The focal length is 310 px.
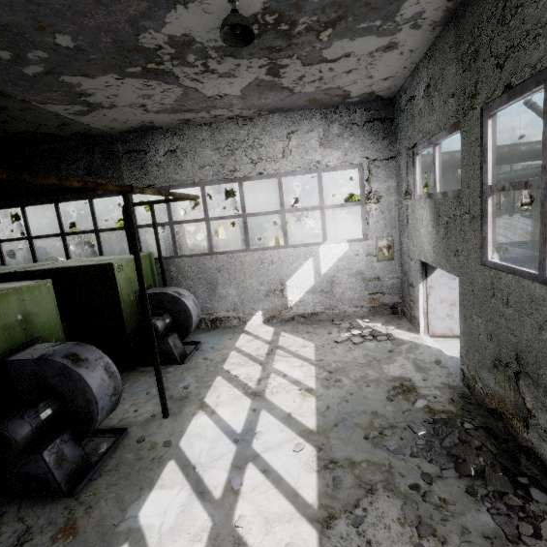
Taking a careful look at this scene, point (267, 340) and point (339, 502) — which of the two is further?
point (267, 340)

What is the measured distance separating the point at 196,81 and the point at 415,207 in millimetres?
6199

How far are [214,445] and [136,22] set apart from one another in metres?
6.94

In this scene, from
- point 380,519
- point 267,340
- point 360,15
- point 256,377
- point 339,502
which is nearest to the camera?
point 380,519

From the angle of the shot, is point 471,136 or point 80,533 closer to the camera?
point 80,533

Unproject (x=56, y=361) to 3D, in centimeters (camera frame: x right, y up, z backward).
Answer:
(-340, -137, -506)

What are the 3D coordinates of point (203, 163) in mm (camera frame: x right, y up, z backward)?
(-2286, 3667, -10233)

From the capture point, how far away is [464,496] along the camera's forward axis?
13.0ft

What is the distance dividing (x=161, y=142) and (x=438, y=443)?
10863mm

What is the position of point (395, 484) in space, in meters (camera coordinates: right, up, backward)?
(1.68, -2.88, -4.27)

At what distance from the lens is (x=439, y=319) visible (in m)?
8.41

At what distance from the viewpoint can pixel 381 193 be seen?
9.72 meters

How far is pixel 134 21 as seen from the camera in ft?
15.4

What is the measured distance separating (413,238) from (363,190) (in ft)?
7.93

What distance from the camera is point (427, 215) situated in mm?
7255

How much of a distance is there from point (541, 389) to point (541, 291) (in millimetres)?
1290

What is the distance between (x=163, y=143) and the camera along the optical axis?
33.7ft

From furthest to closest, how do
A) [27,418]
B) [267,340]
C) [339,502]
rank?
[267,340] → [27,418] → [339,502]

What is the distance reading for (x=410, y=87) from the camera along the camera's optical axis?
751cm

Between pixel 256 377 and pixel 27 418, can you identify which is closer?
pixel 27 418

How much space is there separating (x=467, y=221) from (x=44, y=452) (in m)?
7.70

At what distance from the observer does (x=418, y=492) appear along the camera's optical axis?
13.5ft

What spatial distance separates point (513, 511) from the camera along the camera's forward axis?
3694 millimetres
